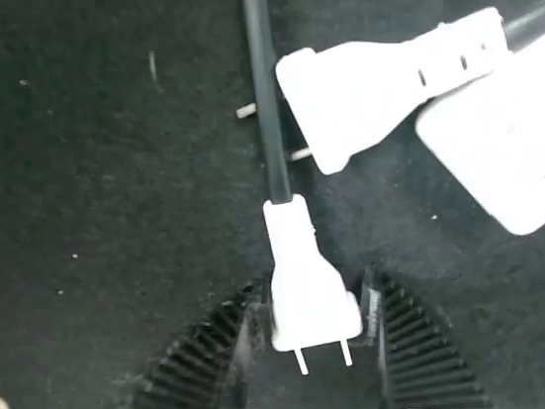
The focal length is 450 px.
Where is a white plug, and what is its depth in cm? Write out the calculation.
Location: (350, 91)
Endpoints: (297, 120), (501, 24)
Span in pixels = sqrt((501 - 297)**2 + (120 - 24)**2) = 225 px
True span ~ 3.8 cm
Depth = focal length * true span / span in pixels = 450 * 3.8 / 225 = 7.6 cm
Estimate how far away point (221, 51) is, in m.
0.09
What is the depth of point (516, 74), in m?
0.08
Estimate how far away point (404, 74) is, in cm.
7.9
